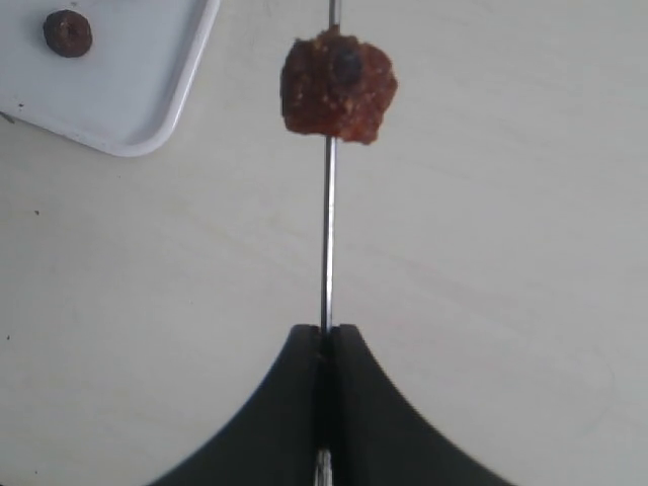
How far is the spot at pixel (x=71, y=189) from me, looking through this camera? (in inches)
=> 11.9 in.
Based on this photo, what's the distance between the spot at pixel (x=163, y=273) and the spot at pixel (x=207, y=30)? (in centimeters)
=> 14.2 cm.
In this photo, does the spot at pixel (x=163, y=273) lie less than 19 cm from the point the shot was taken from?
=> No.
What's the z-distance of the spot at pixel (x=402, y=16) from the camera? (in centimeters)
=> 27.1 cm.
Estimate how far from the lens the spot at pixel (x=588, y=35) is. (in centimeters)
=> 25.7 cm.
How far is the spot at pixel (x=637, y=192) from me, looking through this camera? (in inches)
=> 9.9 in.
